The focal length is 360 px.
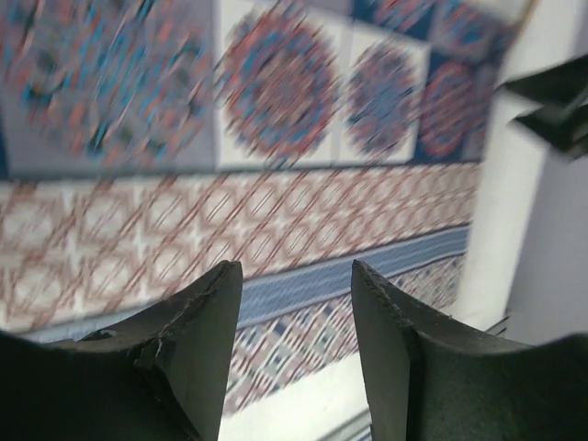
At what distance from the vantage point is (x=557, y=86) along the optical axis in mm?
349

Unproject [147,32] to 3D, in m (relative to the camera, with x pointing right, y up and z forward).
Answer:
(-0.084, 0.110, 0.204)

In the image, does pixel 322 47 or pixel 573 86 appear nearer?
pixel 322 47

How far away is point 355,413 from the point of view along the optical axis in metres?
0.47

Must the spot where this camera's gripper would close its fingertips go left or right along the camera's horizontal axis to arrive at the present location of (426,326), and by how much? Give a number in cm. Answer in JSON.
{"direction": "right", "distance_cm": 2.9}

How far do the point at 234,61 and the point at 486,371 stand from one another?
0.797 ft

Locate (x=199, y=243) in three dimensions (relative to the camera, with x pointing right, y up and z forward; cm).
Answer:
(-6.8, -1.4, 26.0)

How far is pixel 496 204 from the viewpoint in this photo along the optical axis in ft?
1.86

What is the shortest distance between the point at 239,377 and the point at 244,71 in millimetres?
252

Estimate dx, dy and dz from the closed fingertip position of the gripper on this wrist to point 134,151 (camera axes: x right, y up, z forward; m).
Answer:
(-0.097, 0.062, 0.067)

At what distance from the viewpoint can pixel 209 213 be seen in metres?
0.26

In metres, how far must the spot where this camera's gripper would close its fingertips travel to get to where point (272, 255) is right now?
0.16

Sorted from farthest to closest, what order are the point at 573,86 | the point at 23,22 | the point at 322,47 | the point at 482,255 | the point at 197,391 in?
the point at 482,255 > the point at 573,86 > the point at 322,47 > the point at 23,22 > the point at 197,391

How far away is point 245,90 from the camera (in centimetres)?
25.2

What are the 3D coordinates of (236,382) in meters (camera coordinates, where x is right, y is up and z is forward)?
(-0.051, -0.139, 0.314)

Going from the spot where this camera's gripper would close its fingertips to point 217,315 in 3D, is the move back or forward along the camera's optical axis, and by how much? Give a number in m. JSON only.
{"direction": "back", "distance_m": 0.041}

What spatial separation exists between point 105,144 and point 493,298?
699 mm

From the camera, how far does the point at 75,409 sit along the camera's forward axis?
0.05 metres

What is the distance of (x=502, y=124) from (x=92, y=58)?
1.690ft

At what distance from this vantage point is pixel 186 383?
81mm

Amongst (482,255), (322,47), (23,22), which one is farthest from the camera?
(482,255)

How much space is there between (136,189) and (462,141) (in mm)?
394

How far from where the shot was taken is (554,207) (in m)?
0.68

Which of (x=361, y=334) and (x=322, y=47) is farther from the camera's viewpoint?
(x=322, y=47)

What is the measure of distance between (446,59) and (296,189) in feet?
0.77

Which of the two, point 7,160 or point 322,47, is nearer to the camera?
point 7,160

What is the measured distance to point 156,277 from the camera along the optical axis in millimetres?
246
